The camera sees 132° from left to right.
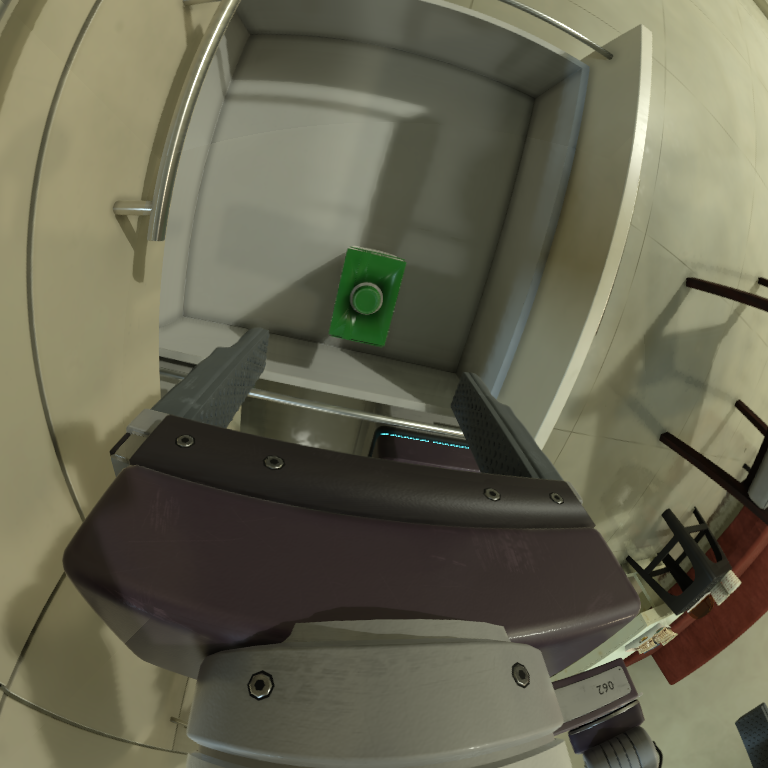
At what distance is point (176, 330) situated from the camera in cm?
43.2

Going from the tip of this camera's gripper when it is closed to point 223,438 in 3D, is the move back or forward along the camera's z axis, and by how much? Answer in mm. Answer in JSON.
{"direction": "back", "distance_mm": 117}

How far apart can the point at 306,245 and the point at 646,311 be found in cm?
90.0

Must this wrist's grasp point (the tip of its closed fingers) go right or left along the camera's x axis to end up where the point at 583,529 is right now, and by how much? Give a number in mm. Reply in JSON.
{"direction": "right", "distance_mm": 60}

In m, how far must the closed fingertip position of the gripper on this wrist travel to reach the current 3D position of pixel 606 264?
0.251

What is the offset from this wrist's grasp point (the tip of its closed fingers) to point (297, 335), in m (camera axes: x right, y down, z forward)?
(-0.129, -0.071, 0.338)

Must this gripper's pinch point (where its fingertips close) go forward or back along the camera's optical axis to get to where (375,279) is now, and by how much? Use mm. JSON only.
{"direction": "forward", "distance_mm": 124}

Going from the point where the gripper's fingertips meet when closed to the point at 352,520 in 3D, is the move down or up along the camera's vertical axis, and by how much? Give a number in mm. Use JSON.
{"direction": "down", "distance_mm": 33}

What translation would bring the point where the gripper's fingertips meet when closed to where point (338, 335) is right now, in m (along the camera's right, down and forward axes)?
(-0.035, -0.041, 0.146)

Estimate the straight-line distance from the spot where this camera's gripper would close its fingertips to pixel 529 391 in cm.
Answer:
24.4

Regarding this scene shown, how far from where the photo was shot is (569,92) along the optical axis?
0.897 ft

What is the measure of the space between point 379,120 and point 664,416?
1232mm

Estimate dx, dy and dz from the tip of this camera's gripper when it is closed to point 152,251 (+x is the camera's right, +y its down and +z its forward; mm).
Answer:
(-172, -97, 19)

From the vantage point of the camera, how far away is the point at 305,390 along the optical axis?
76.7 cm

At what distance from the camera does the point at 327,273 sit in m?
0.485

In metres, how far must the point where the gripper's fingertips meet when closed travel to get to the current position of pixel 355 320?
0.152

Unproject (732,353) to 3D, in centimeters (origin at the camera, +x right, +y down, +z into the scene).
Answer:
(139.7, -12.2, 80.4)

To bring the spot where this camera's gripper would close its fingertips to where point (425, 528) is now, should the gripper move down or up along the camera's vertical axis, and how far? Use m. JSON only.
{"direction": "down", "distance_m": 0.035}

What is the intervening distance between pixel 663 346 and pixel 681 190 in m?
0.489

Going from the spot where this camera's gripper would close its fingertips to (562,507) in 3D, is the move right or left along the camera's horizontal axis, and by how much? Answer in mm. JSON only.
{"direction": "right", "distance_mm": 57}
